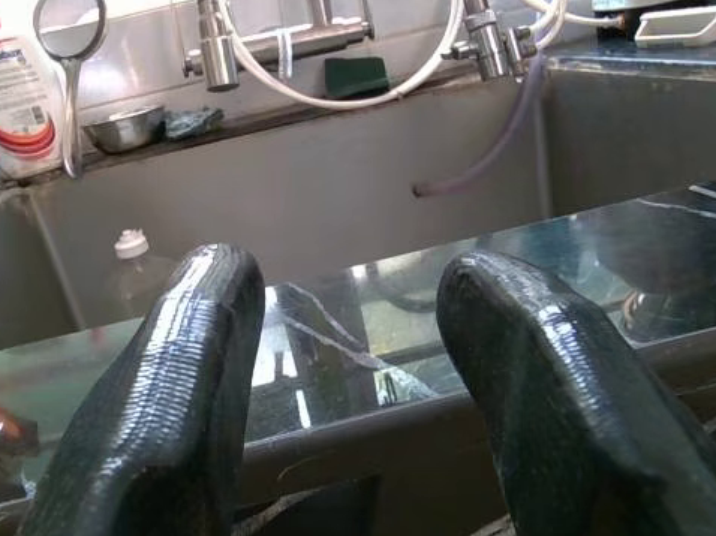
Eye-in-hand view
* **pixel (x=113, y=44) z-depth:** 578mm
* **pixel (x=143, y=74) z-depth:** 593mm
* **pixel (x=430, y=168) or pixel (x=223, y=394) in front:** pixel (x=223, y=394)
* **pixel (x=451, y=29) camera range:** 596mm
* **distance from camera to pixel (x=65, y=297):** 582mm
* **depth at pixel (x=189, y=178):** 572mm
